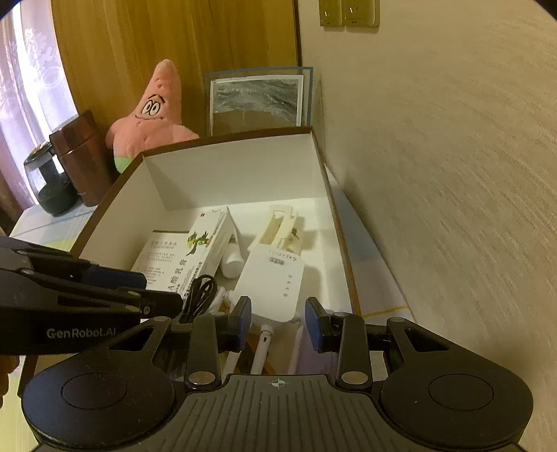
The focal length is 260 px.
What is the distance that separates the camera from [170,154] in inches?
13.02

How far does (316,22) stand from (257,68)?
0.458ft

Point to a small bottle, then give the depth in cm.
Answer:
(232, 263), 28.6 cm

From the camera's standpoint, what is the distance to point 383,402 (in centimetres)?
4.7

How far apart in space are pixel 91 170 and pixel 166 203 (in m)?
0.22

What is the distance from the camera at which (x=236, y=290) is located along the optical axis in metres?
0.24

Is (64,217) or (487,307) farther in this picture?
(64,217)

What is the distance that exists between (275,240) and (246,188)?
0.384 feet

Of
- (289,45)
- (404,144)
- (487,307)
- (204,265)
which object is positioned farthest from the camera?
(289,45)

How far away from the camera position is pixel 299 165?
34.9cm

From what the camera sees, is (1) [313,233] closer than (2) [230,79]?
Yes

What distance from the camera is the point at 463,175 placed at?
0.15 m

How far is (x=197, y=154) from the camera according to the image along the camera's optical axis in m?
0.33

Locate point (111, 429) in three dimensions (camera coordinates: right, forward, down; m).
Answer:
(-0.033, 0.034, 0.038)

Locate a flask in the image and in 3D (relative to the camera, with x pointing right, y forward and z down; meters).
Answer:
(82, 156), at (-0.393, 0.396, -0.169)

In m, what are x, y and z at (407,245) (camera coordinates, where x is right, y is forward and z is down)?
(0.137, 0.250, 0.005)

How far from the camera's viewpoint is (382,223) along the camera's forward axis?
0.988ft

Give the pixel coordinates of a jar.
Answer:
[52, 184]

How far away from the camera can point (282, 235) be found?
303 mm

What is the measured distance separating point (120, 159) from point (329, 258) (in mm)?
421
